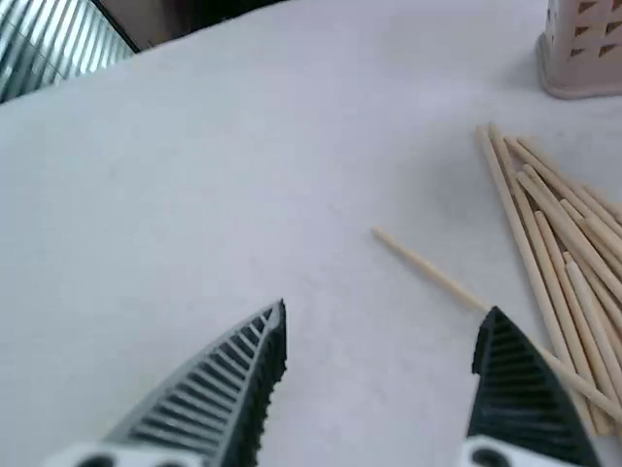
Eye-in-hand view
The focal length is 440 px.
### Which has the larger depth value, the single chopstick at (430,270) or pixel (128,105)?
pixel (128,105)

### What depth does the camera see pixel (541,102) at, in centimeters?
29 centimeters

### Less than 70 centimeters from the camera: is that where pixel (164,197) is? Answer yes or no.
yes

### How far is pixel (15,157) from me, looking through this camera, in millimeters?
447 millimeters

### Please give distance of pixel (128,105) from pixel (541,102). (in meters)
0.36 meters

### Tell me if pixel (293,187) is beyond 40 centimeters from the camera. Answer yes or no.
no

